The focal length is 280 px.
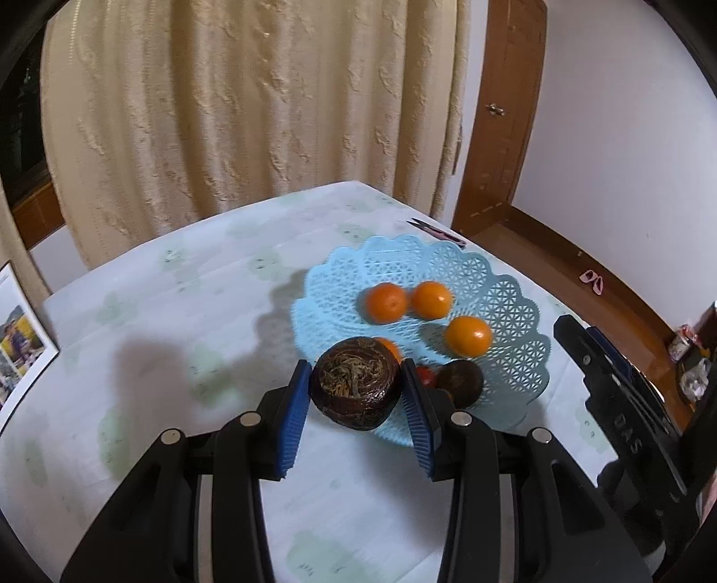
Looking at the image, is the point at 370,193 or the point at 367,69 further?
the point at 367,69

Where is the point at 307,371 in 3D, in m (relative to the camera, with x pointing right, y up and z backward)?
(-0.020, -0.031, -0.112)

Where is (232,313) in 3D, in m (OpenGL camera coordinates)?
(-0.128, -0.018, -0.267)

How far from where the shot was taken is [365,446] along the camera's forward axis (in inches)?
7.15

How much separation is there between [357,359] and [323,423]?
110 millimetres

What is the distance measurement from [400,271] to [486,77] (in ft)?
4.598

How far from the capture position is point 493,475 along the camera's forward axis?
0.051 metres

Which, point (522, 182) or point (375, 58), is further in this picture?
point (522, 182)

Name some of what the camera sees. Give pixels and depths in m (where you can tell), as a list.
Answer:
- dark brown round fruit (356,388): 0.104 m
- small red fruit (426,376)
- light blue lattice basket (507,292): 0.247 m

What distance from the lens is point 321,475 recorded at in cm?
16.3

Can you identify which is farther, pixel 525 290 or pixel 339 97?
pixel 339 97

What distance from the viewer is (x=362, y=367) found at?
11.0cm

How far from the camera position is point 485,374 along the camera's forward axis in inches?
8.57

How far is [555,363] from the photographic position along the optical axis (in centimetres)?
23.4

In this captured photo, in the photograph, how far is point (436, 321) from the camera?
270 mm

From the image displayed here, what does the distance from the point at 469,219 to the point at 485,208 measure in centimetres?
22.4

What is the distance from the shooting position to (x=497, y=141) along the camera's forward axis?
1358mm

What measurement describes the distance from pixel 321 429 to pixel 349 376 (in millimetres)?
109
